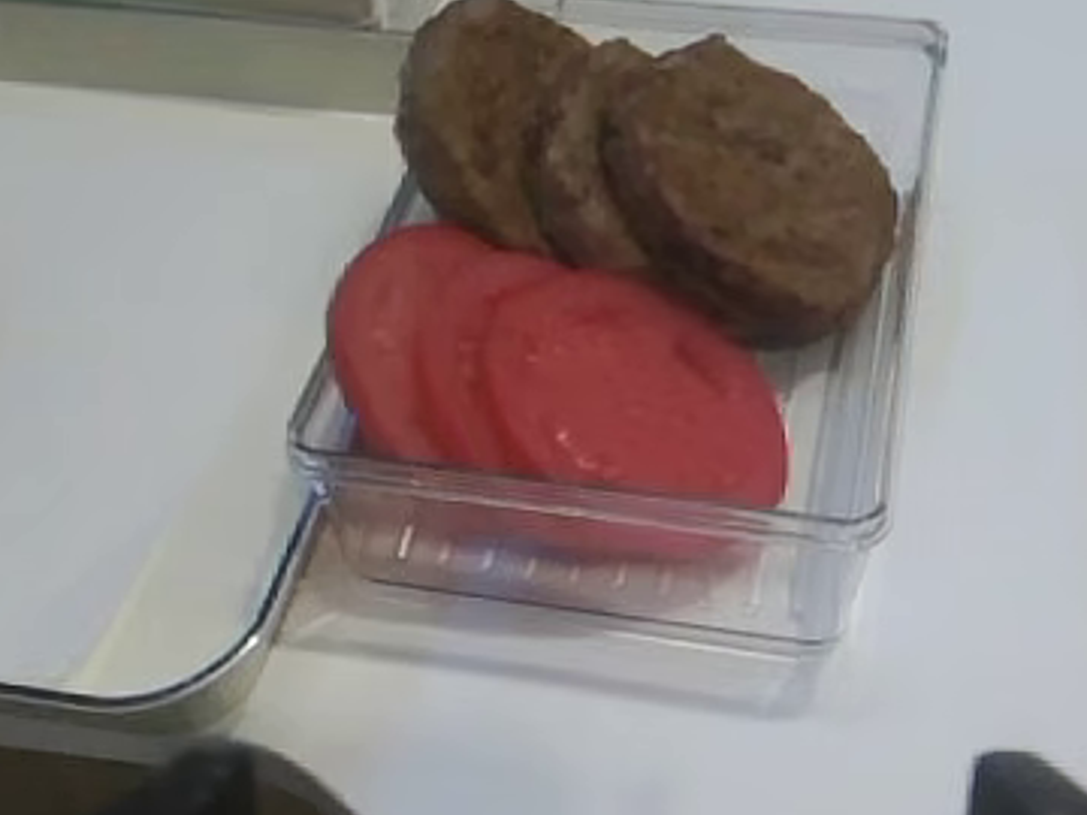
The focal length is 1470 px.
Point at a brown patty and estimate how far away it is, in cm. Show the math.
Location: (759, 200)
Edge pixels: (636, 81), (860, 306)
Span in pixels = √((860 − 636)² + (306 − 81)²) = 317 px
Physical span ≈ 8.3 cm
Distance = focal length × physical span / span in pixels = 1470 × 8.3 / 317 = 38.5 cm
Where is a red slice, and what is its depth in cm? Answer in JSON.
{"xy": [387, 291], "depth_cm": 34.9}
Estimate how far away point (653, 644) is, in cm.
34.8
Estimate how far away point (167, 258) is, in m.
0.437
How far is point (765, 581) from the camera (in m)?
0.357
